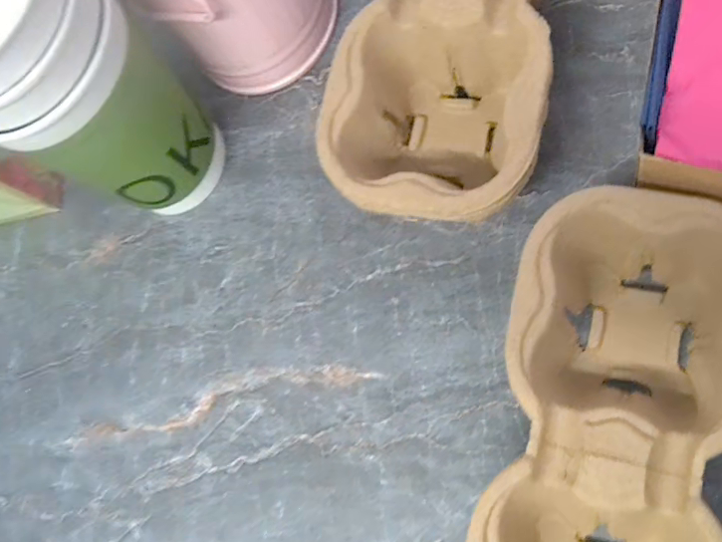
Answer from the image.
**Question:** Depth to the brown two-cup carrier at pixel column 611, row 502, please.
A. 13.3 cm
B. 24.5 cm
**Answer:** B

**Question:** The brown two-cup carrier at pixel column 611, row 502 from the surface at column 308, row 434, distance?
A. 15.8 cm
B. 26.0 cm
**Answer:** A

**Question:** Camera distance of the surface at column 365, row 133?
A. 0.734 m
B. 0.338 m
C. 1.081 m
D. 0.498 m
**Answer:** B

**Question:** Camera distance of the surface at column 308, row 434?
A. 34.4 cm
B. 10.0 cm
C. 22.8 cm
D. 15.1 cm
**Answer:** A

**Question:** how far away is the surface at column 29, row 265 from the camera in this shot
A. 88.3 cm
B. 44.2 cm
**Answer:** B

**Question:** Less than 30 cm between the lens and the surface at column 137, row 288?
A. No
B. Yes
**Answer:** A

